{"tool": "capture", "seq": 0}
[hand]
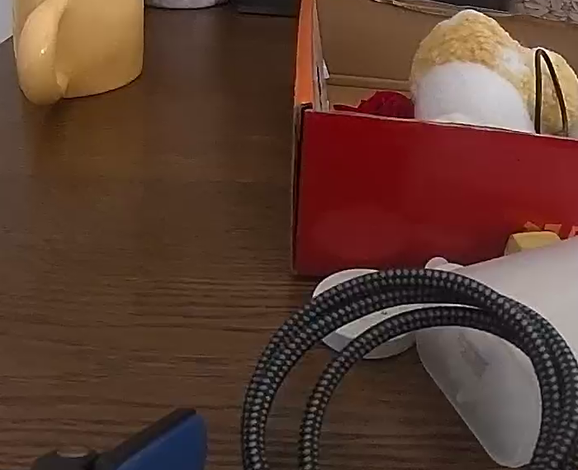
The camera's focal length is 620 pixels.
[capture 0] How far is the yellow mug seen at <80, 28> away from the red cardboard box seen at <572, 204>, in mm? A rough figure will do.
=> roughly 313 mm
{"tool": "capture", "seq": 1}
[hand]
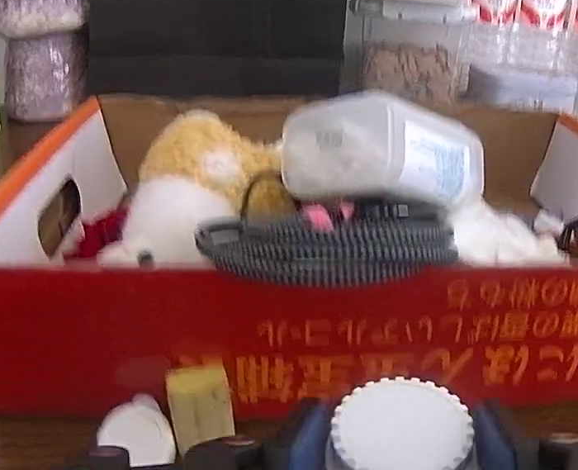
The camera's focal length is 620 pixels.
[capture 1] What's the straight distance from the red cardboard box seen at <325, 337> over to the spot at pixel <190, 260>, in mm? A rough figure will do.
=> Somewhere around 70 mm.
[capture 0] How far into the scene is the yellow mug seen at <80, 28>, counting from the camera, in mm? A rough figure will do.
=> The yellow mug seen at <80, 28> sits about 369 mm away.
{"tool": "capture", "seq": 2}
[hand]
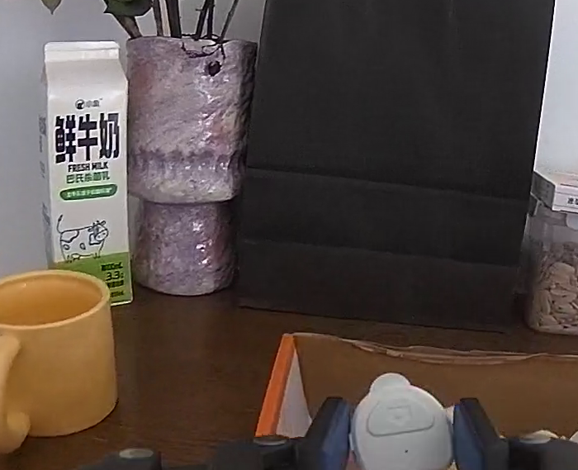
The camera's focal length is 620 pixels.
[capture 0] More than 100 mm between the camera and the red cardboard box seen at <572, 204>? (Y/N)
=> Y
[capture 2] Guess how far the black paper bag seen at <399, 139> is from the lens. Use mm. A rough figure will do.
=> 525 mm.
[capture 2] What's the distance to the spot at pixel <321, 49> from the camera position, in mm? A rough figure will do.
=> Depth: 521 mm.
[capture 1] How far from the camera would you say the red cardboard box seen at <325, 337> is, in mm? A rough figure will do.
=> I'd estimate 209 mm.
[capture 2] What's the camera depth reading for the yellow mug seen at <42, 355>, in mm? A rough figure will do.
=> Maybe 337 mm.
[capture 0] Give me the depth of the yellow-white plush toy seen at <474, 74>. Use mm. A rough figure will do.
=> 274 mm, roughly.
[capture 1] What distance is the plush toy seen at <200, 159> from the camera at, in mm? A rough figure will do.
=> Roughly 281 mm.
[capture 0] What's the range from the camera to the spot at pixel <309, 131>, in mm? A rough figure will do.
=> Roughly 208 mm from the viewpoint.
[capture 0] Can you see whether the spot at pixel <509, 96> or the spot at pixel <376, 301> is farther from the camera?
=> The spot at pixel <509, 96> is deeper.
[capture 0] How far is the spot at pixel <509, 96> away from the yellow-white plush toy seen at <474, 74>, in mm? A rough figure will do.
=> Just about 20 mm.
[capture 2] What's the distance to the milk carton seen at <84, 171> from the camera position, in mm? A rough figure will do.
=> Roughly 511 mm.
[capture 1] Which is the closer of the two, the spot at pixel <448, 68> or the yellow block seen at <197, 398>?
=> Pretty sure it's the yellow block seen at <197, 398>.
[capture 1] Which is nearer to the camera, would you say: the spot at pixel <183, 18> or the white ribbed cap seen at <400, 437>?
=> The white ribbed cap seen at <400, 437> is nearer.
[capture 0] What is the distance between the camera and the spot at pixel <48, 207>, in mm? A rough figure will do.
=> About 286 mm from the camera.
